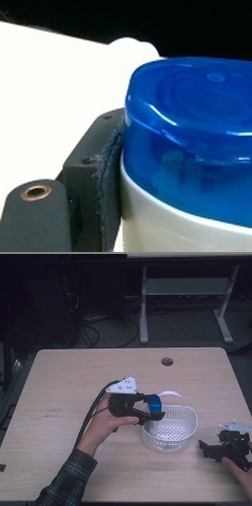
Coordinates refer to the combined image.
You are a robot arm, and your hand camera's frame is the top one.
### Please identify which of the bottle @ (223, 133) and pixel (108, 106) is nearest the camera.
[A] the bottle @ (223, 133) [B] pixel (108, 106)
A

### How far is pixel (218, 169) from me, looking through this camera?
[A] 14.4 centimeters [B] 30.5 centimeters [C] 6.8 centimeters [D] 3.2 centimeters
C

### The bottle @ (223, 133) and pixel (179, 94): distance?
1.7 centimeters

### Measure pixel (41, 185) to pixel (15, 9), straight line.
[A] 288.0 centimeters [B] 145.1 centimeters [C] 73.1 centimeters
B

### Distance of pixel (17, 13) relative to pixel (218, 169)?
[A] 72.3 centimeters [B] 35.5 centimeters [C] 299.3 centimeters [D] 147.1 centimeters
D

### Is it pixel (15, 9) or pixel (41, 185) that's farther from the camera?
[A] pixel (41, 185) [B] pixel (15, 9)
B

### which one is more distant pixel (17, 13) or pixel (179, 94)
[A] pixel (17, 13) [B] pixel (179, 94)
A

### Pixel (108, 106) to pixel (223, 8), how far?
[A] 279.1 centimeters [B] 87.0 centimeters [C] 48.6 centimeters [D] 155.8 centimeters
B

